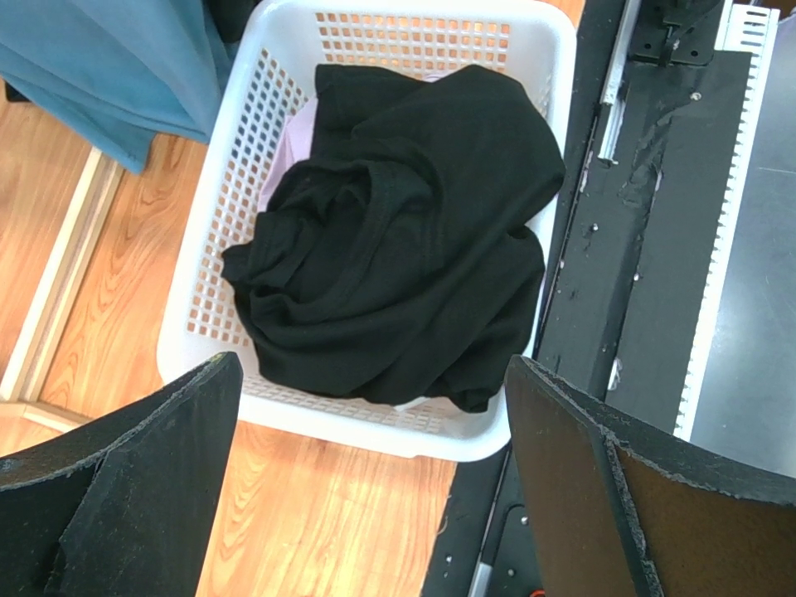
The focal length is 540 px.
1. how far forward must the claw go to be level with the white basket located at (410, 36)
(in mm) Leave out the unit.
385
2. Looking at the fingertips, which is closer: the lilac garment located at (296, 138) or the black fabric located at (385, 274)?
black fabric
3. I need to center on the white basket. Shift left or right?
right
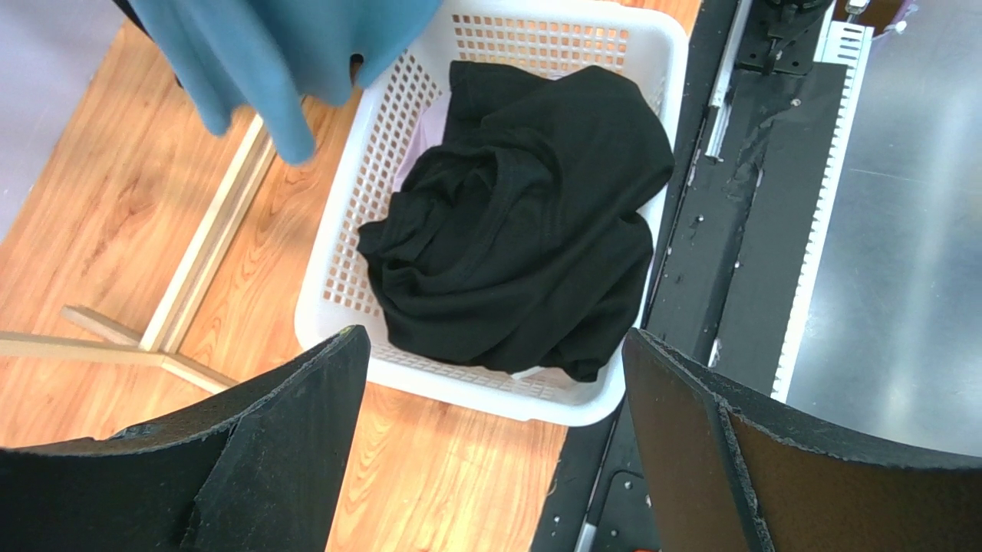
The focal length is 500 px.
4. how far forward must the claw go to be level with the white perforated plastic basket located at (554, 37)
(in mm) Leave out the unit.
386
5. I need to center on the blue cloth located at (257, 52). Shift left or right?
left
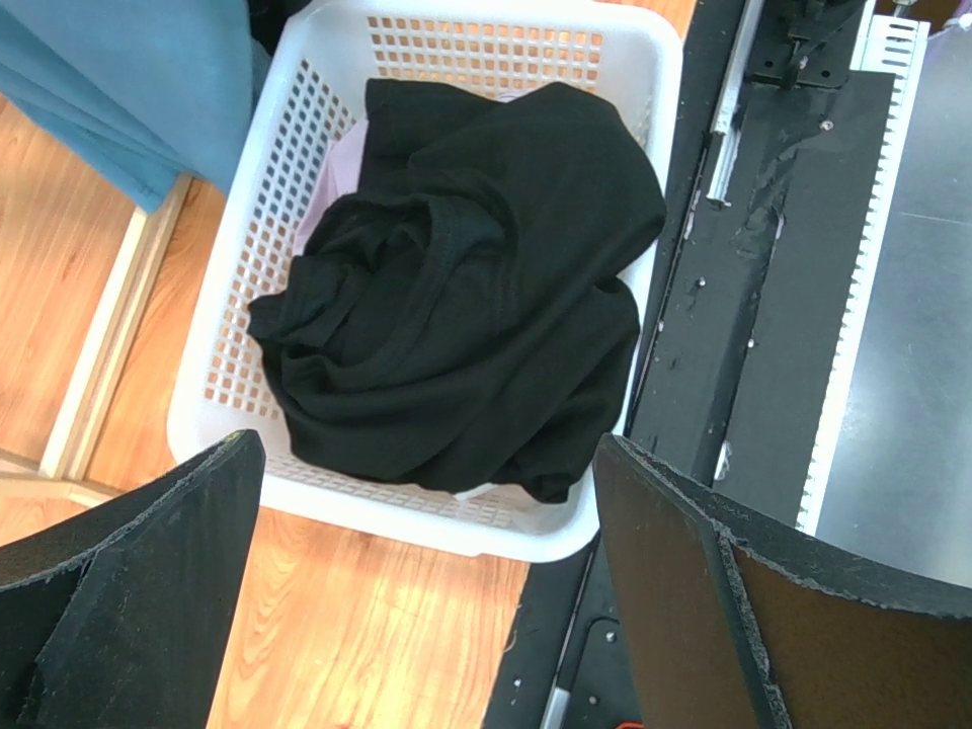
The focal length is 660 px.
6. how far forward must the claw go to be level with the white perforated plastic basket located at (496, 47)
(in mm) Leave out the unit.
384
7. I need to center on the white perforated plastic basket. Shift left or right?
right
